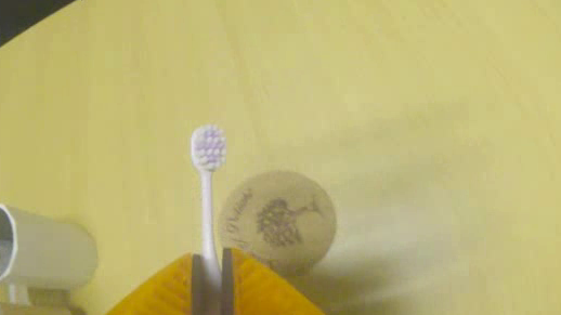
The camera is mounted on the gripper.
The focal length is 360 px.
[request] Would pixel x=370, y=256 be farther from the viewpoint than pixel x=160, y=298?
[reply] Yes
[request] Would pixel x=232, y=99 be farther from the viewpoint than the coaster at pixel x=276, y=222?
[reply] Yes
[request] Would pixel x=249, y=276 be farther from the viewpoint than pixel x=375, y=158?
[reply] No
